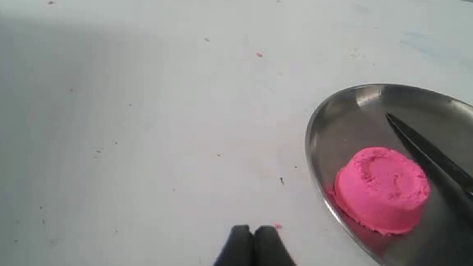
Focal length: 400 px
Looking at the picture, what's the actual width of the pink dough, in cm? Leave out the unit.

7.0

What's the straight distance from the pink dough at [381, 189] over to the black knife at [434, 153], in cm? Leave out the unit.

12.4

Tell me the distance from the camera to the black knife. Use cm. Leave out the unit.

39.4

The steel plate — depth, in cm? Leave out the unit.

39.7

